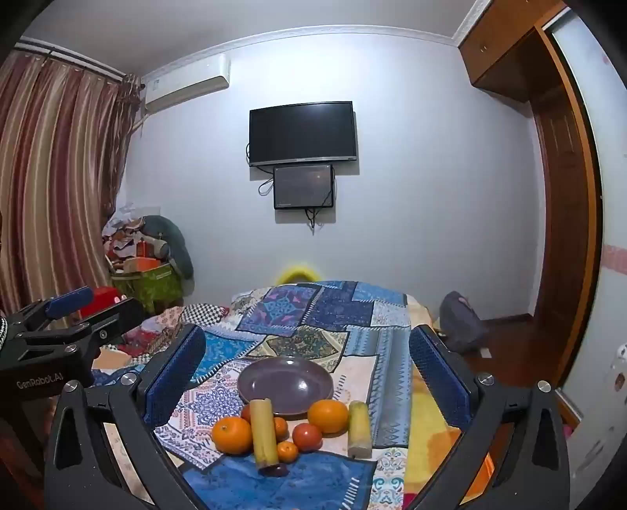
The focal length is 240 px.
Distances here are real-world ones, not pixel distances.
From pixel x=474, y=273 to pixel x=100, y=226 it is 3.0 m.
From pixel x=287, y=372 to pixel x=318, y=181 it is 1.3 m.
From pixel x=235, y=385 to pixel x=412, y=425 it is 0.4 m.
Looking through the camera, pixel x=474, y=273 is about 1.5 m away.
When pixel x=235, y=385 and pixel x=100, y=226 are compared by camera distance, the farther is pixel x=100, y=226.
